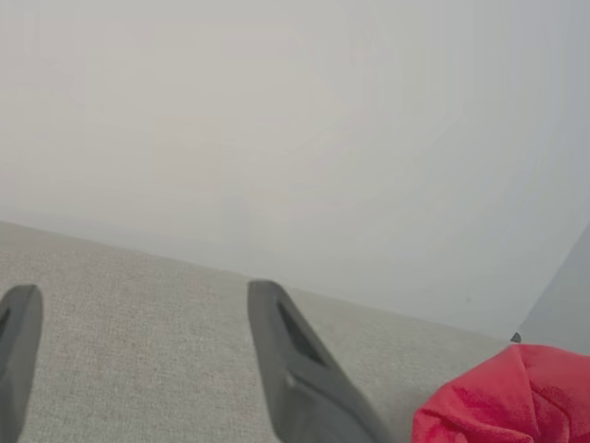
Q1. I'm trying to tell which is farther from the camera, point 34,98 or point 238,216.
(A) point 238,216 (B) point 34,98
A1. (A) point 238,216

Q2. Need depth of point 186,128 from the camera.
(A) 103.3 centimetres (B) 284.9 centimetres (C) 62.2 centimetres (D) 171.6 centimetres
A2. (C) 62.2 centimetres

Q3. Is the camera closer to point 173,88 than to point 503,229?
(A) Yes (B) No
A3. (A) Yes

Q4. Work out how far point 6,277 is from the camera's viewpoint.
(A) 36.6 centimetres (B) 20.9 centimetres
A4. (A) 36.6 centimetres

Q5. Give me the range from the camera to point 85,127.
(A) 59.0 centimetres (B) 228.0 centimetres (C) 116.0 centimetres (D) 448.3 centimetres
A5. (A) 59.0 centimetres

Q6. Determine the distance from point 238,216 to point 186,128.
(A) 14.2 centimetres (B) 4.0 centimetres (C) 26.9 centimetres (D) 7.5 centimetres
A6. (A) 14.2 centimetres

